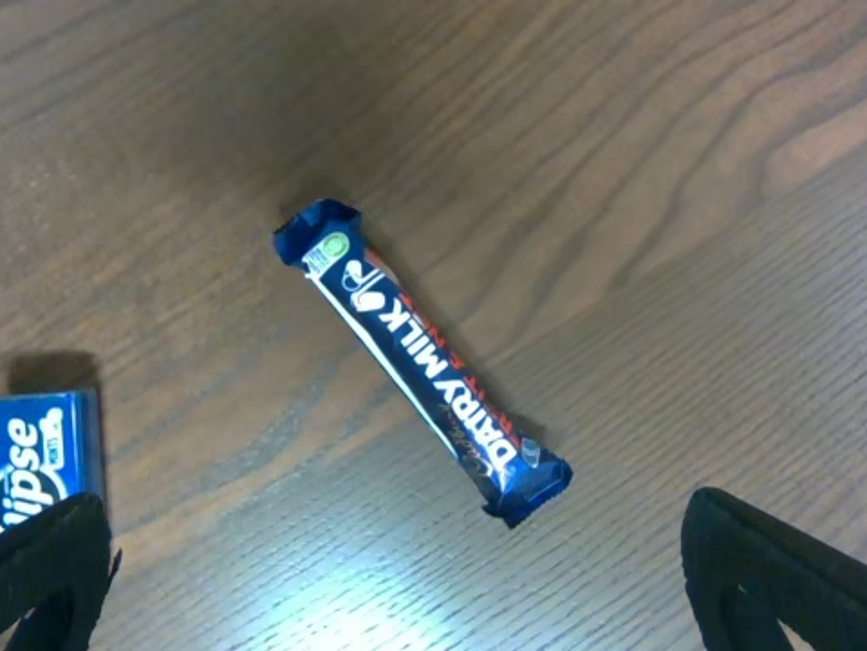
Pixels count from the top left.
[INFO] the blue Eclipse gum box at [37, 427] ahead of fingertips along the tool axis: 11 centimetres
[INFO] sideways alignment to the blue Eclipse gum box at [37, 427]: left 13 centimetres
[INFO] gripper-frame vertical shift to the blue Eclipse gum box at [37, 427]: down 6 centimetres
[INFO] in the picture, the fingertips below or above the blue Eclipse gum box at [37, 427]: below
